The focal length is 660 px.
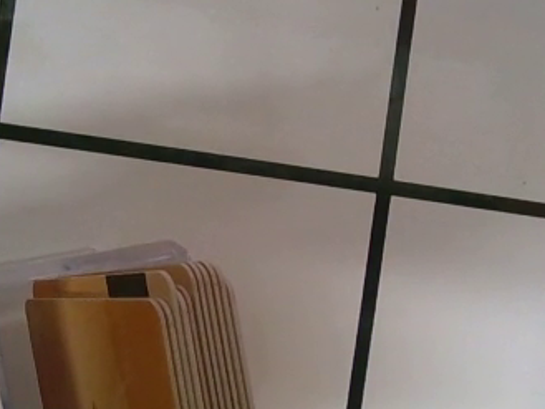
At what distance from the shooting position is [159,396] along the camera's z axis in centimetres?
8.4

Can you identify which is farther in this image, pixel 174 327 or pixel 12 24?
pixel 12 24

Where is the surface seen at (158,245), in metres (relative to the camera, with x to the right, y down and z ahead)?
(-0.029, 0.010, 0.162)

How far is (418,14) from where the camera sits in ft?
0.57

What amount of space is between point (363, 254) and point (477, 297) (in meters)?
0.03

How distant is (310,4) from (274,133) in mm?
34

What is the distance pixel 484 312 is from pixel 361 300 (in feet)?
0.11

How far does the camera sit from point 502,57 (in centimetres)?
17.7

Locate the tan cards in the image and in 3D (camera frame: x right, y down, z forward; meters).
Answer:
[120,389], at (-0.023, 0.028, 0.096)

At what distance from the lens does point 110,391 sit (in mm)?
100

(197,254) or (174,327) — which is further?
(197,254)

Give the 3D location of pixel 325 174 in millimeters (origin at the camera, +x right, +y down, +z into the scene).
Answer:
(13, -7, 169)

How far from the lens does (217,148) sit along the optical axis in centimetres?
16.6

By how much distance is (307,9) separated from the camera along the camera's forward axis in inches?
6.74

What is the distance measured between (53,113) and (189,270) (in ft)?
0.31

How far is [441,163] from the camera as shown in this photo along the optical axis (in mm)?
173

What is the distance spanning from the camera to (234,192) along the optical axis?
0.545 ft

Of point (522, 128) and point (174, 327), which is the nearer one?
point (174, 327)
